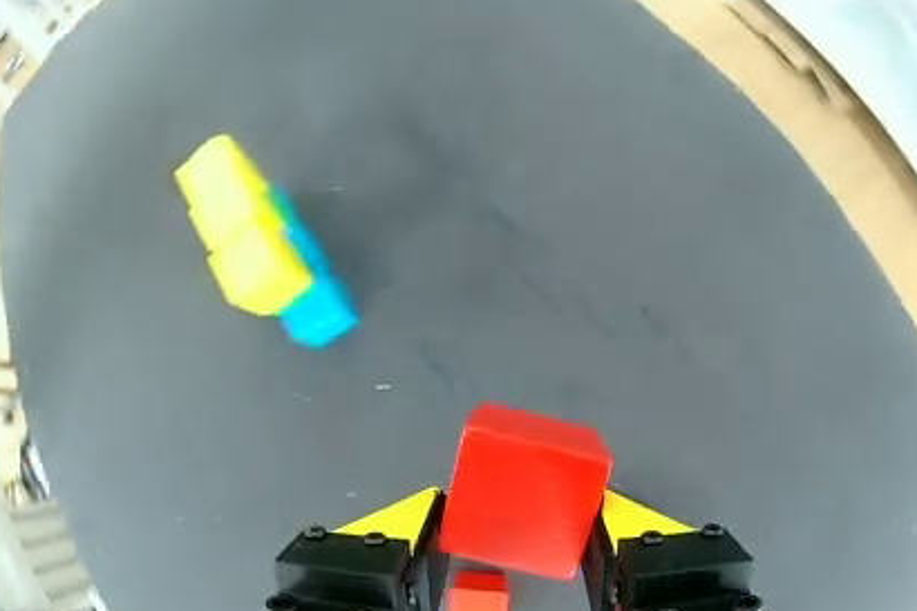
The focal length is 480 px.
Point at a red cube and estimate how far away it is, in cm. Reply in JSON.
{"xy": [522, 493], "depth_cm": 9.1}
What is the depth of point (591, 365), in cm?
27.1
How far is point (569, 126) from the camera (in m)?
0.298
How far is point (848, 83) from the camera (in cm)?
108.9
